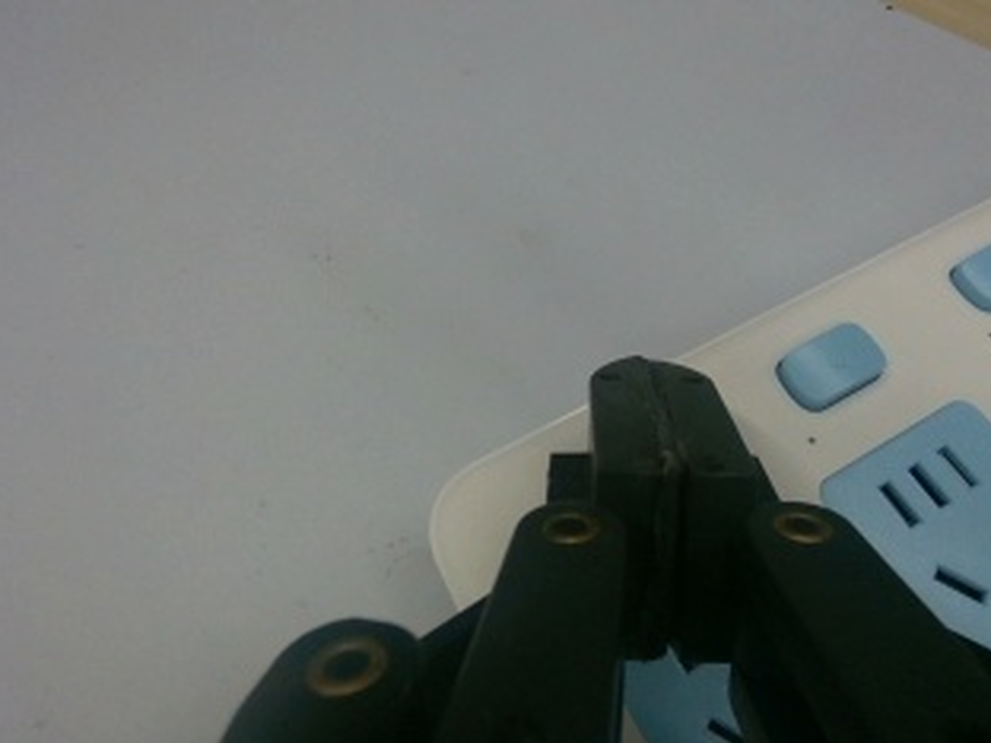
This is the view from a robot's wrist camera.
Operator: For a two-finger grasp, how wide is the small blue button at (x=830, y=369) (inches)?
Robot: 0.4
